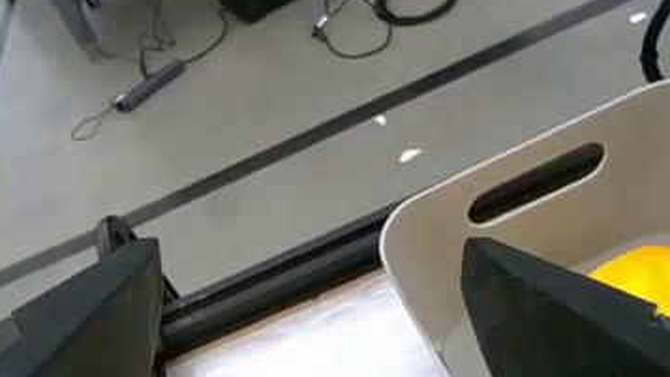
The grey basket at (x=552, y=201) is at a depth of 0.26 m.
In this image, the depth of point (x=15, y=51) is roughly 2.91 m.
Relative to the camera, point (x=194, y=96) sits at a depth of 2.12 m.
The distance between the camera and point (x=288, y=263) comes out to 0.32 m.
